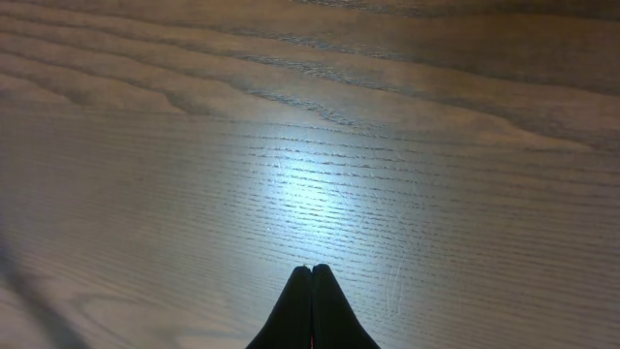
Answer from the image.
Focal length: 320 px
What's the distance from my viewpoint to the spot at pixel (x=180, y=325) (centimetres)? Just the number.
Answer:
27.9
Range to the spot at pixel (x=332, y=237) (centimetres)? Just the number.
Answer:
18.9
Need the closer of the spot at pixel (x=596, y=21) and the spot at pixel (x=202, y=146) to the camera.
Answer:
spot at pixel (x=596, y=21)
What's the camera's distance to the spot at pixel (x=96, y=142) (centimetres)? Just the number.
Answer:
21.7
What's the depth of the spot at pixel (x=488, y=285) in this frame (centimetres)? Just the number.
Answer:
17.1
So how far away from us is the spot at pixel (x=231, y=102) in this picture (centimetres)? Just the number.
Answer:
17.3
